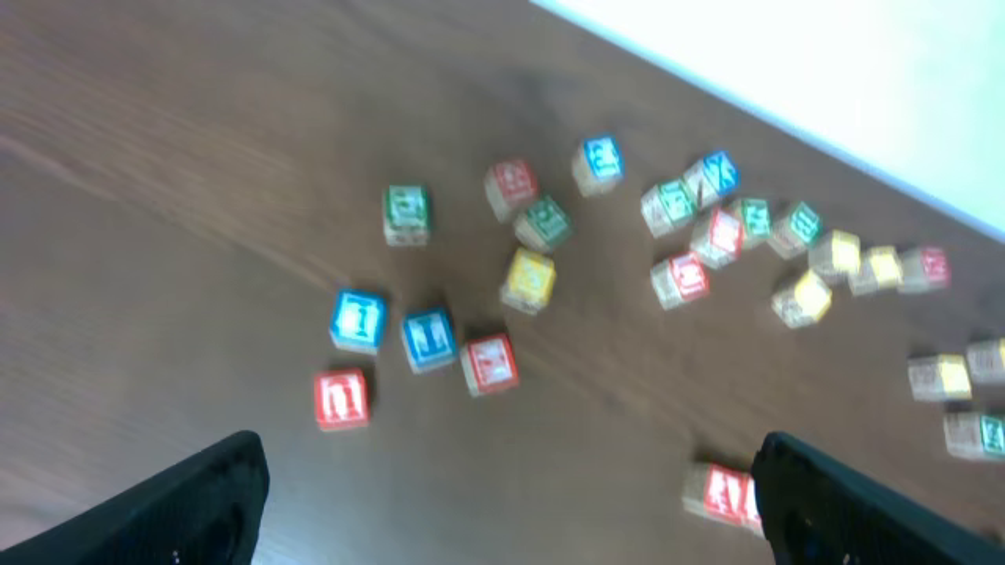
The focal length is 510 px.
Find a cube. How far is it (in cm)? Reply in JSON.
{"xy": [361, 306], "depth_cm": 34.2}
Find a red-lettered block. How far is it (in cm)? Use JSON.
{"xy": [487, 355], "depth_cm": 35.3}
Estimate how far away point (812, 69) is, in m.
0.47
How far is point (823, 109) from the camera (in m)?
0.50
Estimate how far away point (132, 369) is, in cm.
32.5
